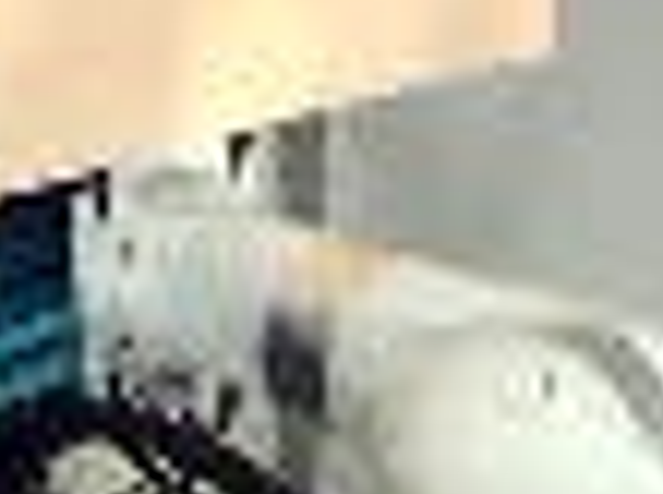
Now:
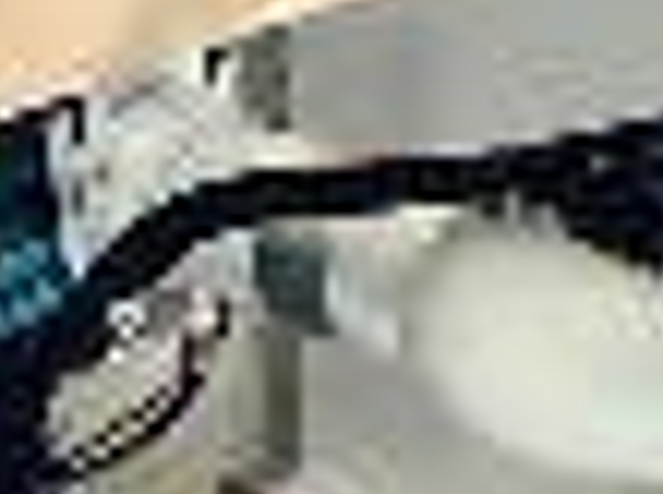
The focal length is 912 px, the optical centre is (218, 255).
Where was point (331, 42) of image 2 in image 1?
[357, 131]
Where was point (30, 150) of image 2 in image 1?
[54, 222]
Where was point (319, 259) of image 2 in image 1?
[321, 357]
